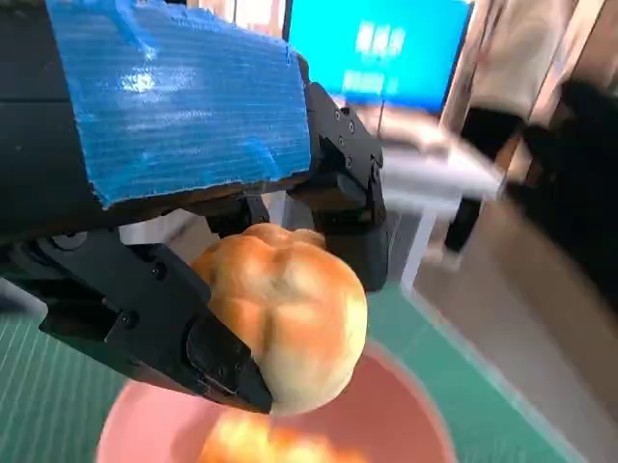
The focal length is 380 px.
[request] I'd like the distance from the camera to the surface at column 426, row 196. Use centimetres. Just the number.
[reply] 103.2
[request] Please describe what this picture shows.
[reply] A black robotic gripper with blue tape on it holds a golden-brown, bread-like object above a pink dish on a green surface, with a lit screen in the blurred background.
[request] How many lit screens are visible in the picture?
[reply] One screen.
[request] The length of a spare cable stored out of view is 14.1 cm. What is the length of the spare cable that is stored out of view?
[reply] The spare cable is 14.1 cm long.
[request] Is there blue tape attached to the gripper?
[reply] Yes, there is.
